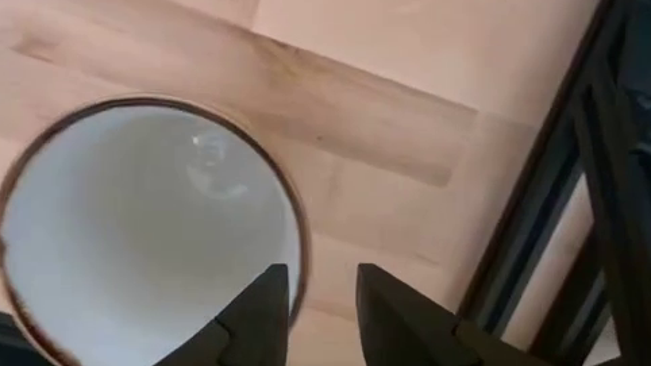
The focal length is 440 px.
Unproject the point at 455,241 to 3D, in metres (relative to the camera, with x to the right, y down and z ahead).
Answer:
(0.069, 0.031, 0.239)

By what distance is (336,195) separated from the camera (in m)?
0.23

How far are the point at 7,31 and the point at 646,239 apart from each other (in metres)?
0.28

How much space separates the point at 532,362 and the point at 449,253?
0.18 meters

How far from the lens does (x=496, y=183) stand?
0.768 feet

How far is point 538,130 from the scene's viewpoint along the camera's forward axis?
0.23 metres

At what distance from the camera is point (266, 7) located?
0.20 meters

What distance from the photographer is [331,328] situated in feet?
0.80

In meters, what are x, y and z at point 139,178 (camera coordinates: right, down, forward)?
(-0.092, -0.002, 0.208)

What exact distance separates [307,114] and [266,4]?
5.3 cm

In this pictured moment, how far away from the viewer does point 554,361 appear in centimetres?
24.9

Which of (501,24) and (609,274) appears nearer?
(609,274)

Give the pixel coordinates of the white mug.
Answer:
[150,230]

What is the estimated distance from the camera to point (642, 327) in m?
0.15

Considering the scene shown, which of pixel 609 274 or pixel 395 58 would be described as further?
pixel 395 58

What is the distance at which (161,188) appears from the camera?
21.2 cm

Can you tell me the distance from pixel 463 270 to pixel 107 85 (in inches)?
8.21

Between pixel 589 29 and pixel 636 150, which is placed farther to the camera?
pixel 589 29
